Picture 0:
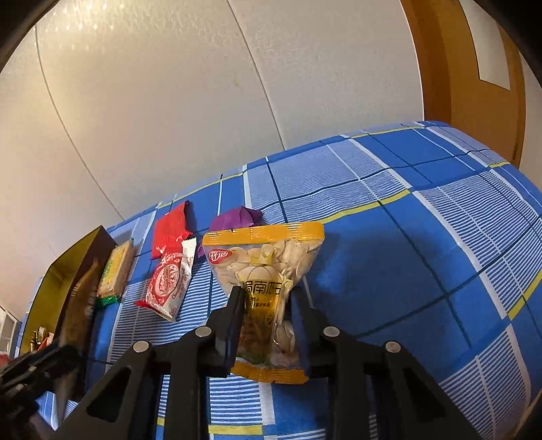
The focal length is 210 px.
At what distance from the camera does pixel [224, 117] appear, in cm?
31.5
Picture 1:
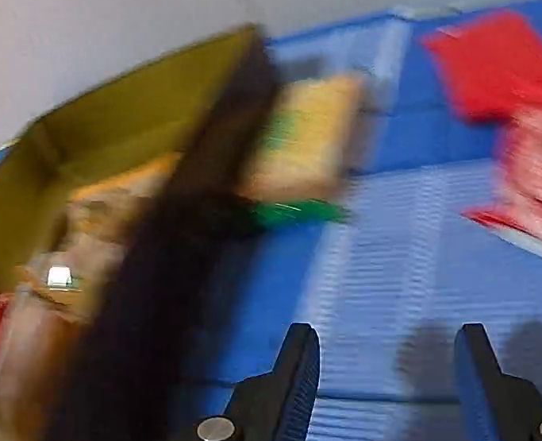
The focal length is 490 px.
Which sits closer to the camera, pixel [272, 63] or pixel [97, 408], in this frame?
pixel [97, 408]
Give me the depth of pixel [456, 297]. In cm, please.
15.7
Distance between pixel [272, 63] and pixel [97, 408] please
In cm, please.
21.5
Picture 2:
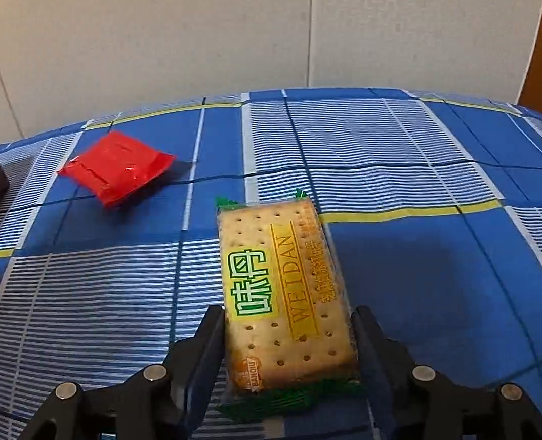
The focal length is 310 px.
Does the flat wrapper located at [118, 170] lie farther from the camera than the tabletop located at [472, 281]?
Yes.
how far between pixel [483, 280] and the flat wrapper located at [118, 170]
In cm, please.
23.6
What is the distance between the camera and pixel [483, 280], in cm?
13.9
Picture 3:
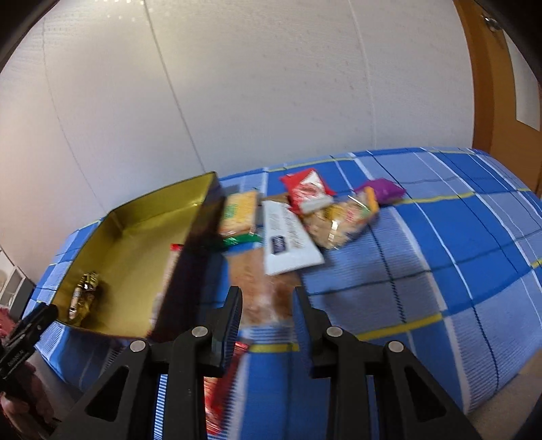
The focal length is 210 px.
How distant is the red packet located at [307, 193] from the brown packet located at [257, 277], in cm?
11.2
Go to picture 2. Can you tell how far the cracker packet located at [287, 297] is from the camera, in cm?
11.9
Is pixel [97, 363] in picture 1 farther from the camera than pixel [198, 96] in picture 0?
No.
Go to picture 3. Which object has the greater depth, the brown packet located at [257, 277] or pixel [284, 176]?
pixel [284, 176]
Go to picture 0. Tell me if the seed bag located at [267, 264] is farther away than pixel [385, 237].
No.
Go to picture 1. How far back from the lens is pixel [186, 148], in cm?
21.3
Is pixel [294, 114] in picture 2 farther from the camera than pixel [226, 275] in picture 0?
Yes.
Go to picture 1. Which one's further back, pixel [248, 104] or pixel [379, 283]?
pixel [248, 104]
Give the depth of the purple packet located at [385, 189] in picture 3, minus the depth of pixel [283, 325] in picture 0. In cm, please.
10.7
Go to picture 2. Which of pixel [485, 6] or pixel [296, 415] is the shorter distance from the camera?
pixel [296, 415]
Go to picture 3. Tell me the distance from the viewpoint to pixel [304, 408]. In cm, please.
10.6
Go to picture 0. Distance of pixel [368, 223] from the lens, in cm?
16.9
